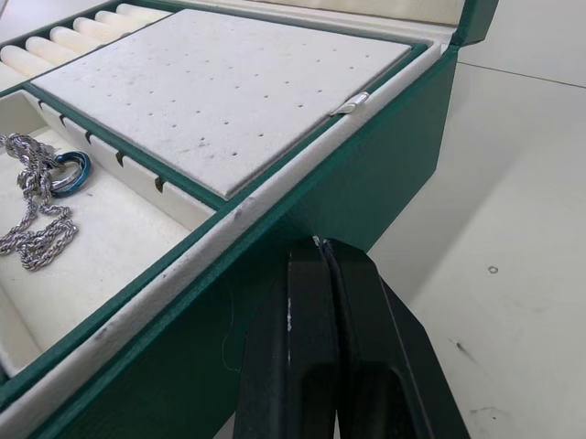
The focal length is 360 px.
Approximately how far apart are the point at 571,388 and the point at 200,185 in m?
0.12

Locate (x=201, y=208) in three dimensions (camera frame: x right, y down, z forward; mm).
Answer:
(-23, -3, 94)

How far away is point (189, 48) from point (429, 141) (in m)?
0.11

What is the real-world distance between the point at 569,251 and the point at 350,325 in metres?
0.11

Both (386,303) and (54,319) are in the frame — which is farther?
(54,319)

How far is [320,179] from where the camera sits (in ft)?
0.30

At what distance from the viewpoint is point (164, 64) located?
0.15 m

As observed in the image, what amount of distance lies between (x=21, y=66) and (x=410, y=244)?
0.21 meters

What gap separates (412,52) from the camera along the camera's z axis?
0.400 ft

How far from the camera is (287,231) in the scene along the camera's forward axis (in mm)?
89

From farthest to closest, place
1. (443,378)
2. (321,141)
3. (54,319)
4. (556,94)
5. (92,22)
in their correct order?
(92,22) → (556,94) → (54,319) → (321,141) → (443,378)

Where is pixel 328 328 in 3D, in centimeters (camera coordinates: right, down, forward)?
(0.6, 1.8, 6.0)

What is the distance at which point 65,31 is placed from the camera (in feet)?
0.68

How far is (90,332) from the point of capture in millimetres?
66

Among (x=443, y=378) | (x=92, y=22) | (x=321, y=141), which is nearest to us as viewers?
(x=443, y=378)

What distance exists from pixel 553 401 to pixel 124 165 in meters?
0.15

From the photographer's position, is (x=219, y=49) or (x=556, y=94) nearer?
(x=219, y=49)

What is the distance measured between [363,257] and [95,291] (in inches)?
3.79

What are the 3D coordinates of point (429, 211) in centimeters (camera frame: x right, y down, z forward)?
(5.6, -0.3, 14.4)

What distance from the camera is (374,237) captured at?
136mm

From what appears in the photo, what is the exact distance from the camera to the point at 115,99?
0.14 m

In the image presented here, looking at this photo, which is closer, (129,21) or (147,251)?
(147,251)

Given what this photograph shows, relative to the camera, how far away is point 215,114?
0.12 meters
